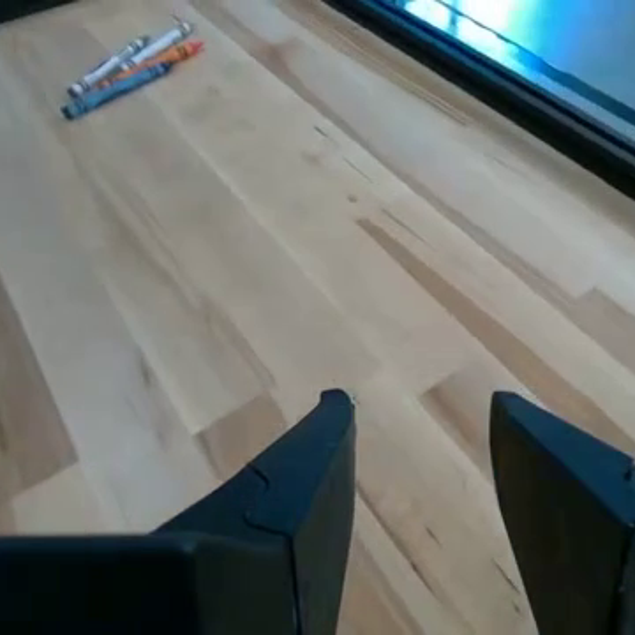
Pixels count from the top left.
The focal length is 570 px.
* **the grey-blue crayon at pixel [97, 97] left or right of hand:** left
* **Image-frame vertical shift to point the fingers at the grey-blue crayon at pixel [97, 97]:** up
